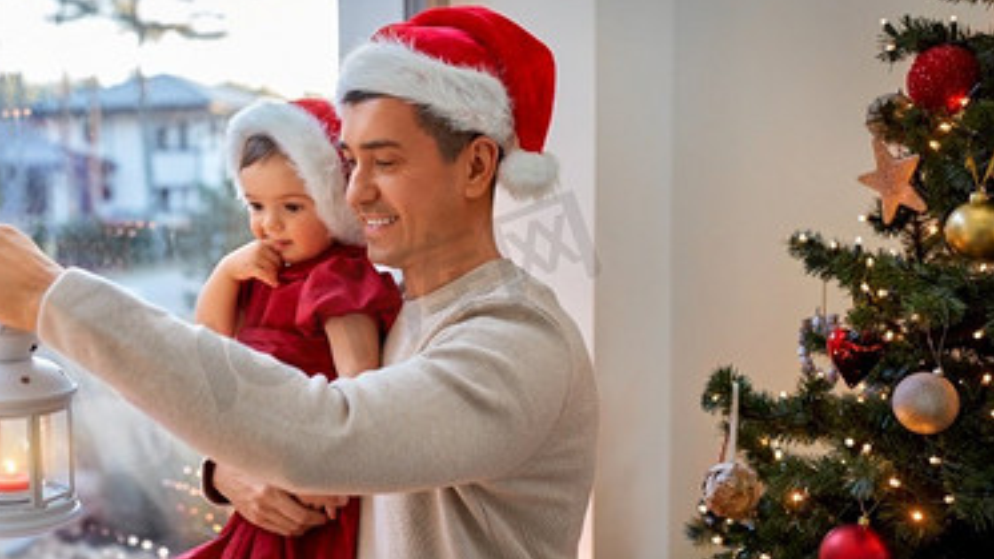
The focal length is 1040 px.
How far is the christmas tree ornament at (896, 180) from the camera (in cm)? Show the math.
Endpoints: (884, 140), (884, 223)
Actual span ≈ 12.0 cm
Span in pixels = 223 - 140 = 83 px
Distance = focal length × actual span / span in pixels = 1040 × 12.0 / 83 = 150.4 cm
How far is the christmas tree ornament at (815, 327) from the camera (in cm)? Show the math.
Endpoints: (822, 280), (821, 379)
Actual span ≈ 16.6 cm
Span in pixels = √((822 - 821)² + (379 - 280)²) = 99 px
Distance = focal length × actual span / span in pixels = 1040 × 16.6 / 99 = 174.4 cm
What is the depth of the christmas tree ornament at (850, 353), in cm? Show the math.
Endpoints: (827, 336), (871, 370)
Actual span ≈ 8.2 cm
Span in pixels = √((871 - 827)² + (370 - 336)²) = 56 px
Distance = focal length × actual span / span in pixels = 1040 × 8.2 / 56 = 152.3 cm
